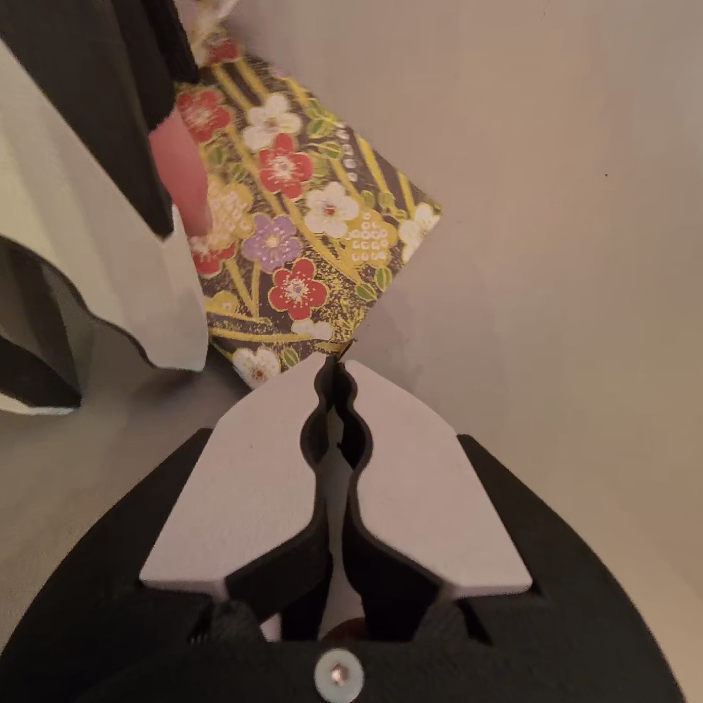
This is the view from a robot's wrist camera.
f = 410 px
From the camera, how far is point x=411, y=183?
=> About 0.158 m.
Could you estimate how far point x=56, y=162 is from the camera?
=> Depth: 0.066 m.
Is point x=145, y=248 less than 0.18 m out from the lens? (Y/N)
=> Y
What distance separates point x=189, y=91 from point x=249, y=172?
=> Roughly 0.033 m.
